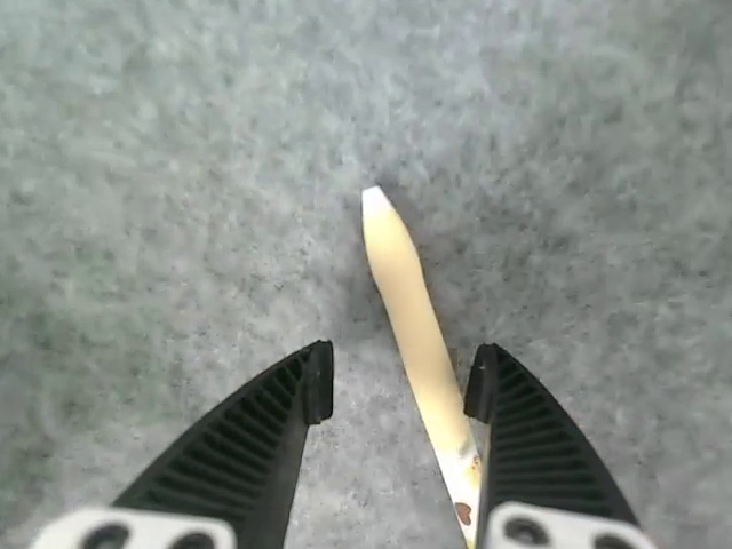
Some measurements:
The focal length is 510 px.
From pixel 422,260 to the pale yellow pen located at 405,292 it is 9 mm.
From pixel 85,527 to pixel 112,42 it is 95 mm.
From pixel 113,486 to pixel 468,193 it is 125 mm.
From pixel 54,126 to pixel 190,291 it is 47 mm.
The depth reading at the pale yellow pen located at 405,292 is 124 mm.
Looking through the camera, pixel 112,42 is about 110 mm away.
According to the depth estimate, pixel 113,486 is 144 mm from the camera.
